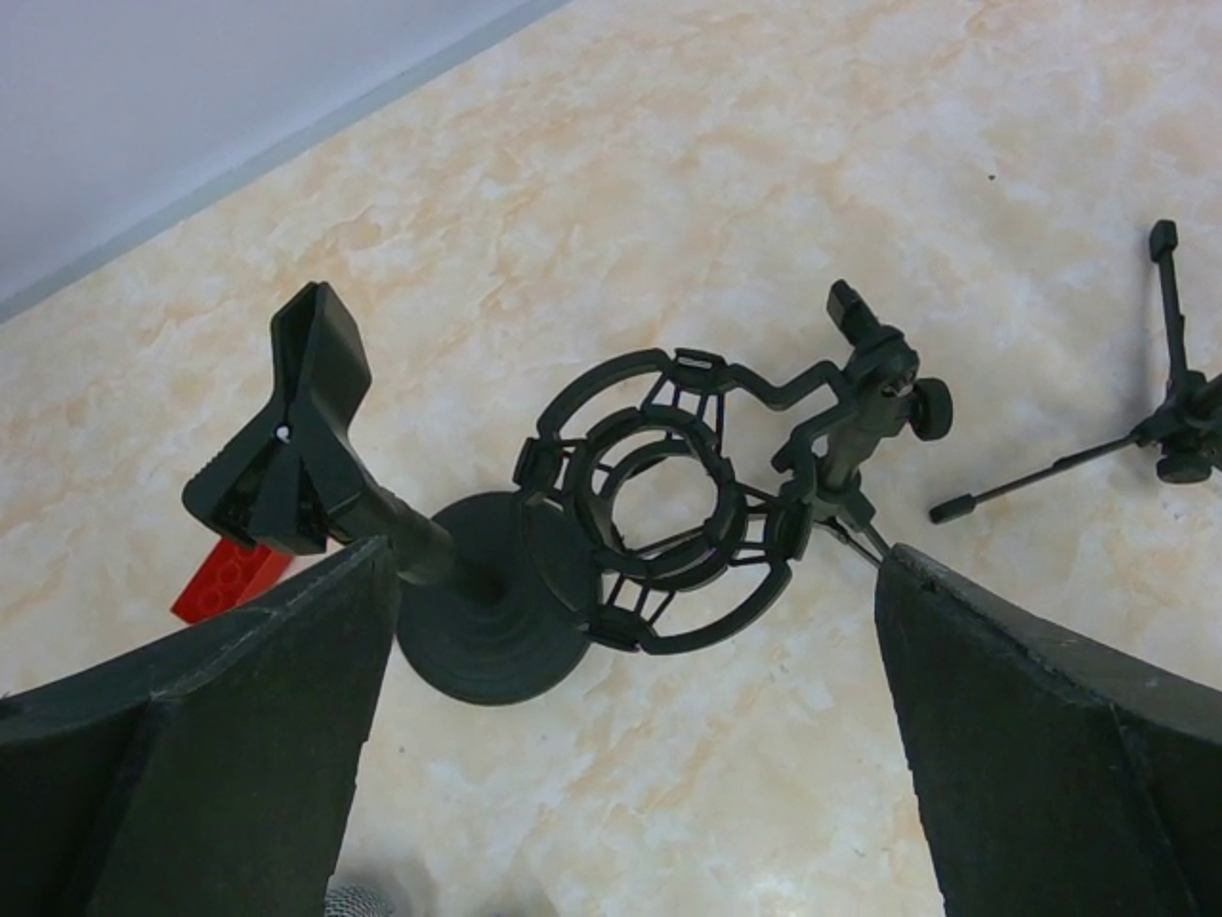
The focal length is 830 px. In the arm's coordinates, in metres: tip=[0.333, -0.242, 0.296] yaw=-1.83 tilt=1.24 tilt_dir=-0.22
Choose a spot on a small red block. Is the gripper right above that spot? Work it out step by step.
Small red block: pixel (222, 579)
Going straight down, the gripper lands at: (671, 653)
Gap right in the picture ~ -0.246 m
Gap up in the picture ~ 0.061 m
Picture right, in the arm's axes = (cos(yaw), sin(yaw)) = (cos(-1.83), sin(-1.83)) = (-0.256, -0.967)
Picture up, in the arm's axes = (-sin(yaw), cos(yaw)) = (0.967, -0.256)
Move = gap right * picture right + gap up * picture up = -0.246 * (-0.256, -0.967) + 0.061 * (0.967, -0.256) = (0.122, 0.222) m
Target = tip + move = (0.333, -0.242) + (0.122, 0.222) = (0.455, -0.020) m
Length of the move = sqrt(0.122**2 + 0.222**2) = 0.253 m
Lined up (within 0.02 m)? 0.253 >= 0.02, so no
